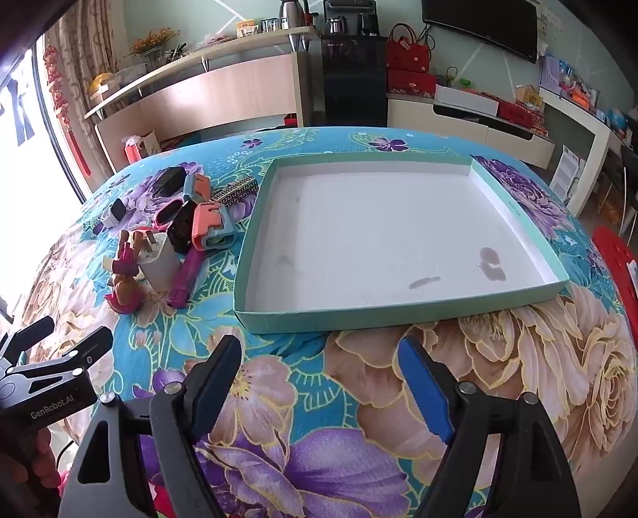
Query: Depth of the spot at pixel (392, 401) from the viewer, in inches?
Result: 5.2 inches.
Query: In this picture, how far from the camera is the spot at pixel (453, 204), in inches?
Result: 9.9 inches.
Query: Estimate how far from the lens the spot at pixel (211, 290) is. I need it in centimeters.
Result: 20.0 centimeters.
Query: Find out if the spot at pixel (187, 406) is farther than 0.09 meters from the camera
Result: No.
